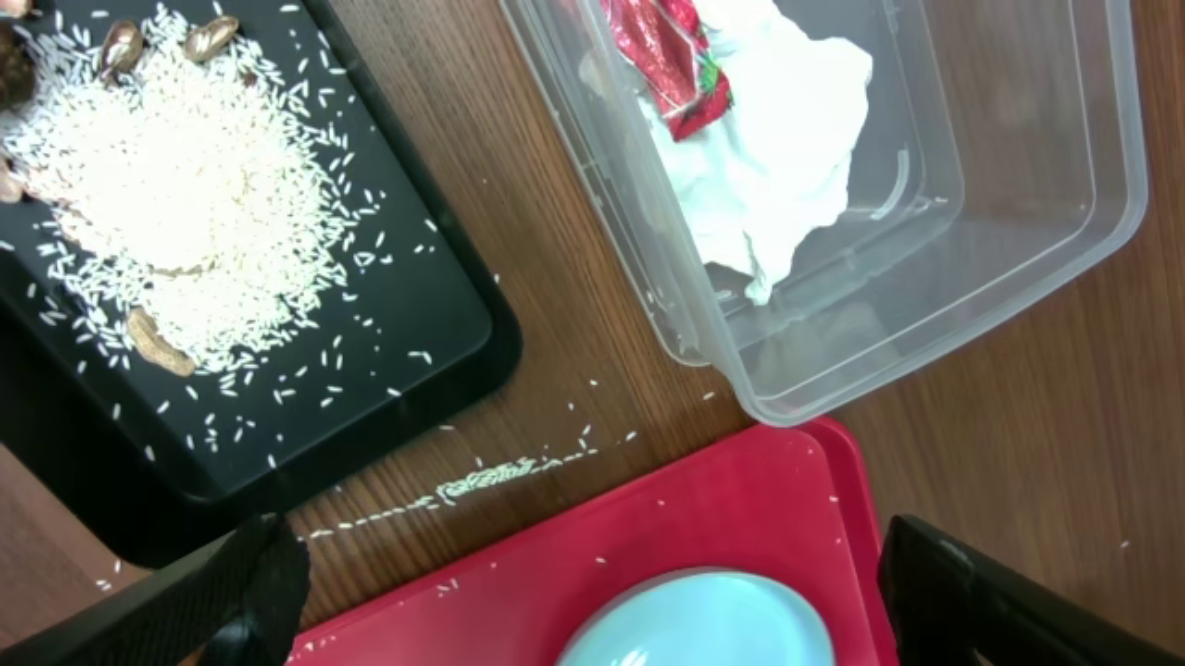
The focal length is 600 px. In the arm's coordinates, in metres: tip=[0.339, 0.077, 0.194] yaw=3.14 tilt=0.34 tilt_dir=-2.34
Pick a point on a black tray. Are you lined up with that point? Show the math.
Black tray: pixel (158, 505)
Spot straight below the gripper: (489, 316)
Offset right in the image ≈ -0.150 m
Offset up in the image ≈ -0.079 m
Image right, in the arm's axes = (cos(yaw), sin(yaw)) = (cos(3.14), sin(3.14)) = (-1.000, 0.002)
Image up, in the arm's axes = (-sin(yaw), cos(yaw)) = (-0.002, -1.000)
Move = offset right × image right + offset up × image up = -0.150 × (-1.000, 0.002) + (-0.079) × (-0.002, -1.000) = (0.150, 0.079) m
New position = tip + move = (0.339, 0.077) + (0.150, 0.079) = (0.489, 0.156) m
Length of the move = √(0.150² + 0.079²) = 0.170 m
Lined up (within 0.02 m)? 0.170 ≥ 0.02, so no
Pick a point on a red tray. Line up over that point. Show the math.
Red tray: pixel (754, 507)
Spot straight below the gripper: (489, 316)
Offset right in the image ≈ 0.150 m
Offset up in the image ≈ -0.121 m
Image right, in the arm's axes = (cos(yaw), sin(yaw)) = (cos(3.14), sin(3.14)) = (-1.000, 0.002)
Image up, in the arm's axes = (-sin(yaw), cos(yaw)) = (-0.002, -1.000)
Move = offset right × image right + offset up × image up = 0.150 × (-1.000, 0.002) + (-0.121) × (-0.002, -1.000) = (-0.150, 0.121) m
New position = tip + move = (0.339, 0.077) + (-0.150, 0.121) = (0.189, 0.198) m
Length of the move = √((-0.150)² + 0.121²) = 0.193 m
Lined up before the move (within 0.02 m)? 0.193 ≥ 0.02, so no
